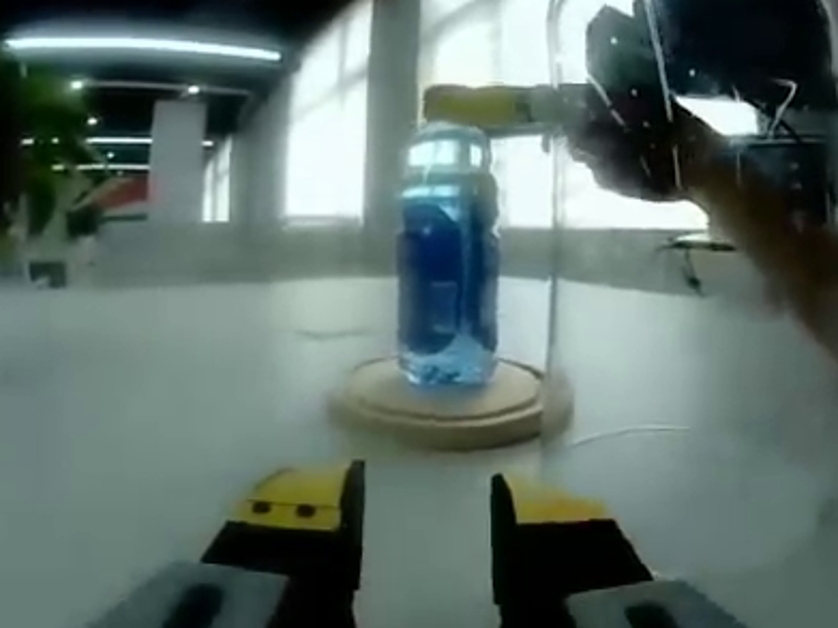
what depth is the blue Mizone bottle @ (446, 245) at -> About 11.5 inches
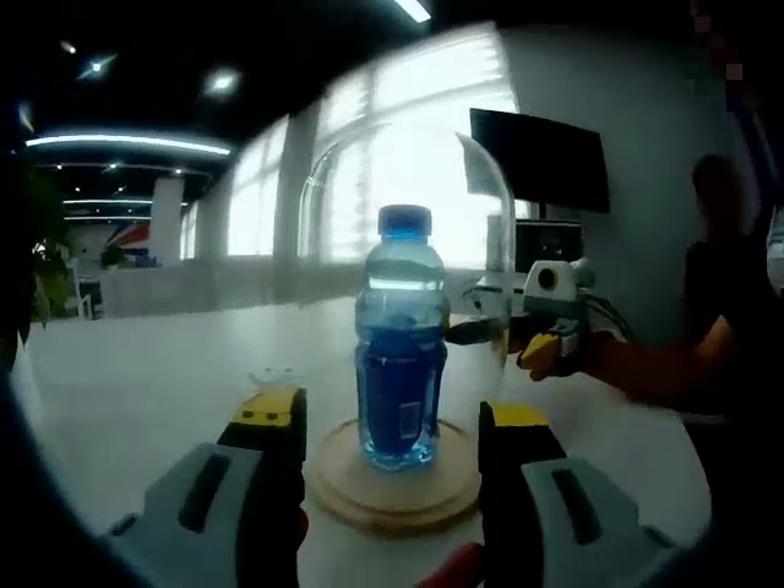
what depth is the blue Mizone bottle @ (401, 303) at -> About 6.4 inches
